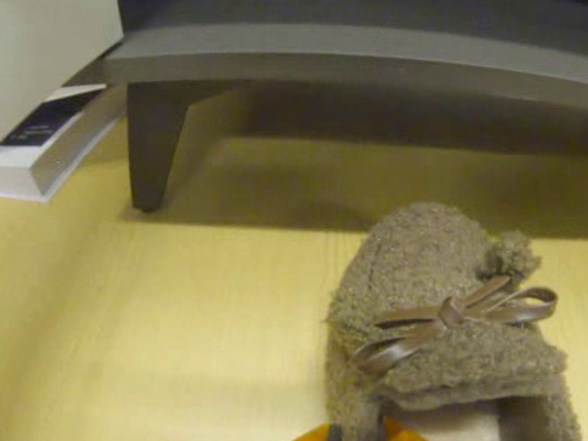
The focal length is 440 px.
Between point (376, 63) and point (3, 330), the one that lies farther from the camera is point (3, 330).
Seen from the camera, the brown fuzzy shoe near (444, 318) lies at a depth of 130 mm.
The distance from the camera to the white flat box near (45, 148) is 294 mm.
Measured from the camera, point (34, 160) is 285 mm away.
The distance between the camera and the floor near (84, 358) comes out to 207 mm.
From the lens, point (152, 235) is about 266 mm away.
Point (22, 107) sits 127 mm from the camera.
